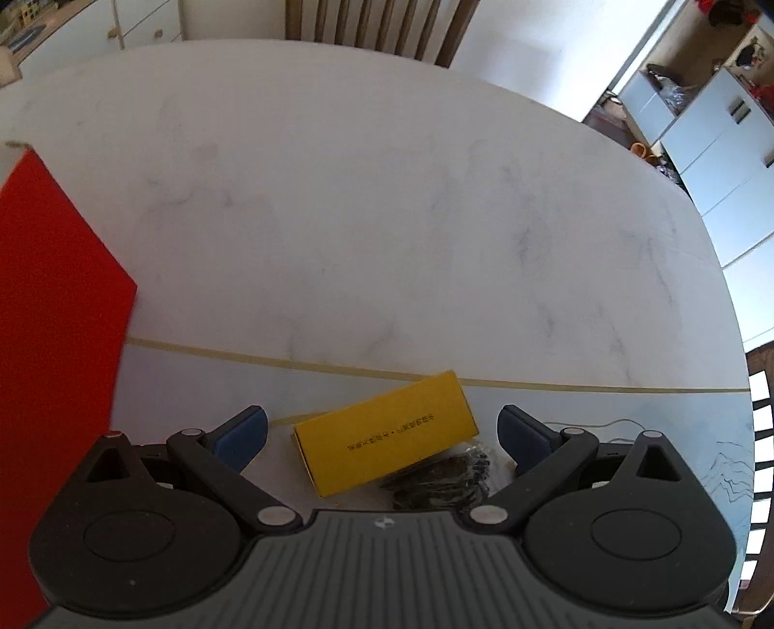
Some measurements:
Q1. I'm curious how wide the yellow box at pixel 364,442 is.
(1) 2.9 centimetres
(2) 1.7 centimetres
A1. 1

Q2. What's the depth of the tall red box at pixel 90,300 in this frame?
(1) 2.5 centimetres
(2) 5.2 centimetres
(3) 11.2 centimetres
A2. 3

